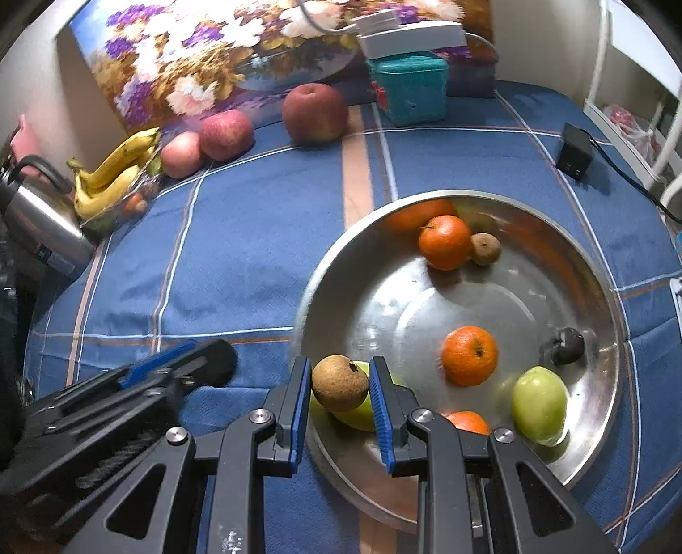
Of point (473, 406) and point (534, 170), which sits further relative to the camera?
point (534, 170)

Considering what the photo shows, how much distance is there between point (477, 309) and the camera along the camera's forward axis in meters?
0.181

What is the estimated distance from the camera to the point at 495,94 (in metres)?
0.302

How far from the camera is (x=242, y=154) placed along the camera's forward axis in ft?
1.078

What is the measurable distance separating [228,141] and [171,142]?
0.104m

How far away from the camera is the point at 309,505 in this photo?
0.139 m

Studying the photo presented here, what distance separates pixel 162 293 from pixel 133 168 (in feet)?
0.718

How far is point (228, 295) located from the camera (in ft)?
0.746

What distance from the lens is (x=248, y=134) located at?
311 mm

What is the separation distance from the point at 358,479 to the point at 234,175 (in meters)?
0.335

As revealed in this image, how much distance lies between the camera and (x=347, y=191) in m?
0.250

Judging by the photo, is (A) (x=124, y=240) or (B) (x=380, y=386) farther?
(A) (x=124, y=240)

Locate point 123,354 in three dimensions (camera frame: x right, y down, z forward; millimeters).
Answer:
(-245, 83, 227)

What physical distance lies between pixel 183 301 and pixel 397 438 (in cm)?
24.3

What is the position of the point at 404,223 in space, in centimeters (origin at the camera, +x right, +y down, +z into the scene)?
(4.7, -4.0, 19.8)

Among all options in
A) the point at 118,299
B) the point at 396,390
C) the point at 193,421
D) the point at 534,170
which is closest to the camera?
the point at 396,390

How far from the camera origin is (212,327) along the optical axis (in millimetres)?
216

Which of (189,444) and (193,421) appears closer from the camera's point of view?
(189,444)

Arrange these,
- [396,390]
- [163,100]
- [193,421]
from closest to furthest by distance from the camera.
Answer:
[396,390] < [193,421] < [163,100]

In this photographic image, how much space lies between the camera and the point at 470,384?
0.470ft

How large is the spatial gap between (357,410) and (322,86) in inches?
12.36

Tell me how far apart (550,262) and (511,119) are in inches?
9.18

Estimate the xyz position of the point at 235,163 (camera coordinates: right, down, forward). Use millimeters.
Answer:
(-137, -151, 320)
